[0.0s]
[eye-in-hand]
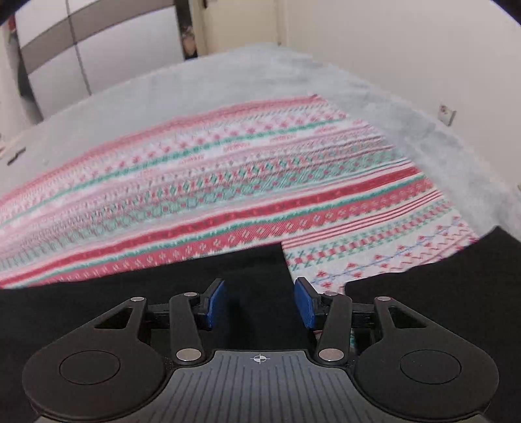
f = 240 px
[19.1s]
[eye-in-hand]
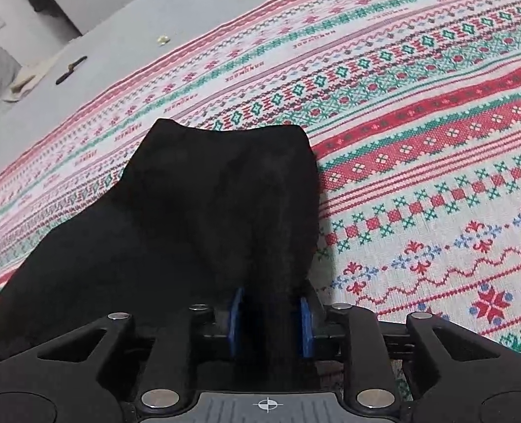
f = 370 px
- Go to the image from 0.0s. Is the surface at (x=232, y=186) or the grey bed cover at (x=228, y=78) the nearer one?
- the surface at (x=232, y=186)
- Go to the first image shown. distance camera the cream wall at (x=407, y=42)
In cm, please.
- 78.8 cm
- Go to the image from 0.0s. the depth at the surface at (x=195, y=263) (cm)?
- 20.0 cm
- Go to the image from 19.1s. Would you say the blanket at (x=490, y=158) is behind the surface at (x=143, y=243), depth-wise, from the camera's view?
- no
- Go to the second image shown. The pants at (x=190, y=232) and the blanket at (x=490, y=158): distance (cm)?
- 15.7 cm
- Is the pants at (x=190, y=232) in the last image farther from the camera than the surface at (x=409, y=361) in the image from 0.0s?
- yes
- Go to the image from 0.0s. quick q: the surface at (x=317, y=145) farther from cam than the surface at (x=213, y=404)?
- yes
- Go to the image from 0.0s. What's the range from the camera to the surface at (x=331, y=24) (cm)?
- 126.1 cm
